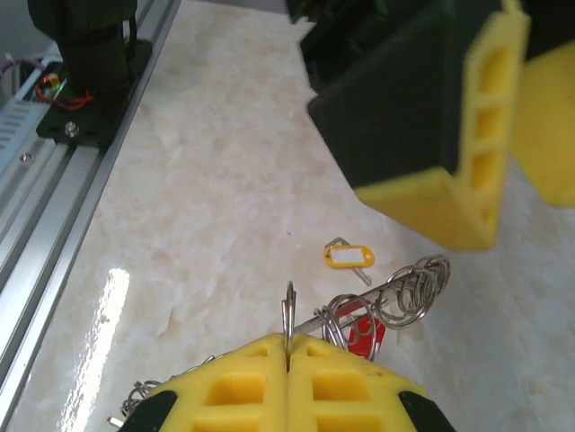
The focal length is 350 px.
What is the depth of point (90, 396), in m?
0.232
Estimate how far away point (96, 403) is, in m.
0.230
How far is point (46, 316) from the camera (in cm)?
25.7
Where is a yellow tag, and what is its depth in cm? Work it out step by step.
Location: (340, 256)
Edges: (323, 256), (374, 256)
Size in the image = 374 - 323 = 51 px
Physical size ≈ 4.8 cm
Distance from the camera = focal length × physical size / size in the image = 350 × 4.8 / 51 = 32.9 cm
